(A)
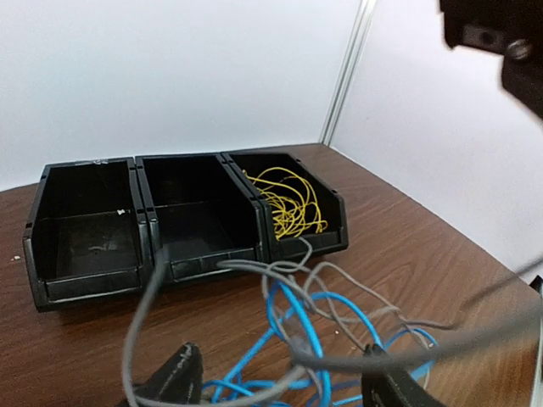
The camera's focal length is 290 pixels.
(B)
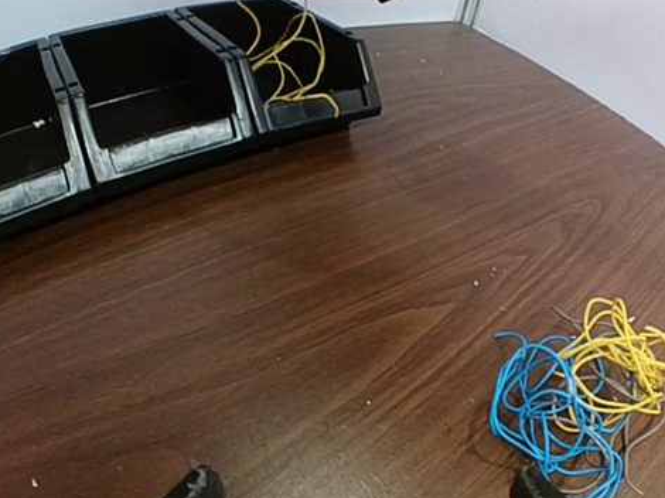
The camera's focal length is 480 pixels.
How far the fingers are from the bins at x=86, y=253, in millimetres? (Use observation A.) 291 millimeters
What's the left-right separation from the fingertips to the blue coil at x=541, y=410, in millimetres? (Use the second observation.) right by 94 millimeters
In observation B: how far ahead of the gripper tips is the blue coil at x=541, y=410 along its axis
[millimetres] 113 millimeters
